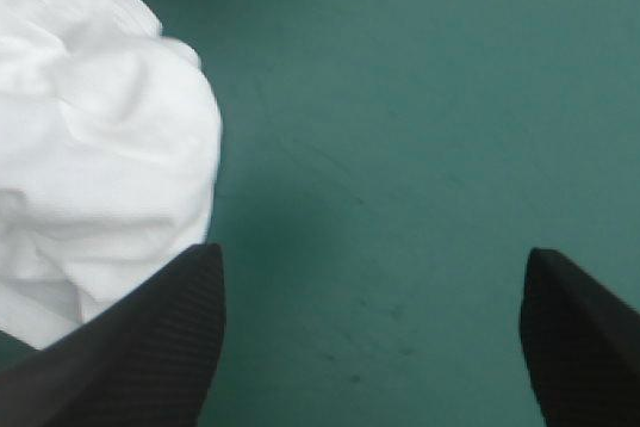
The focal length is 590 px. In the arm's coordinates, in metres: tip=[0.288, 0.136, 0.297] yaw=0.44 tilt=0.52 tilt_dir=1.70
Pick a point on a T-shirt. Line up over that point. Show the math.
T-shirt: at (85, 138)
Spot straight below the gripper: (300, 237)
Offset right in the picture ≈ -0.102 m
Offset up in the picture ≈ 0.045 m
Picture right, in the arm's axes = (cos(yaw), sin(yaw)) = (cos(0.44), sin(0.44)) = (0.905, 0.426)
Picture up, in the arm's axes = (-sin(yaw), cos(yaw)) = (-0.426, 0.905)
Move = offset right * picture right + offset up * picture up = -0.102 * (0.905, 0.426) + 0.045 * (-0.426, 0.905) = (-0.111, -0.003) m
Target = tip + move = (0.288, 0.136) + (-0.111, -0.003) = (0.177, 0.133) m
Length of the move = sqrt((-0.111)^2 + (-0.003)^2) = 0.111 m
Lined up already (within 0.02 m)? 0.111 >= 0.02, so no
